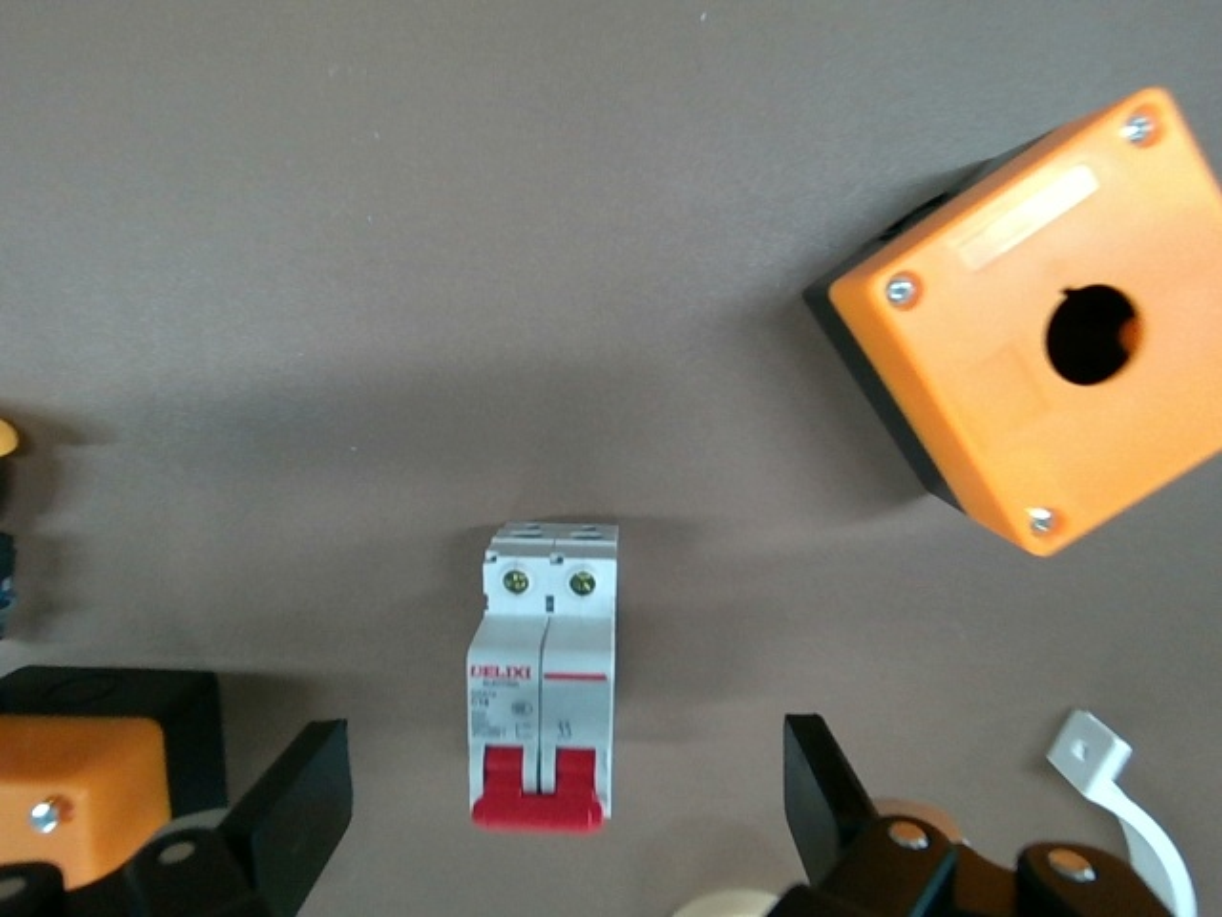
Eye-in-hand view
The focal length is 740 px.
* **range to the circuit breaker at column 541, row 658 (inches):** 7.0
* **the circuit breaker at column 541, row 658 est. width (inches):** 1.4
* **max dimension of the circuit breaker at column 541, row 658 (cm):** 8.5
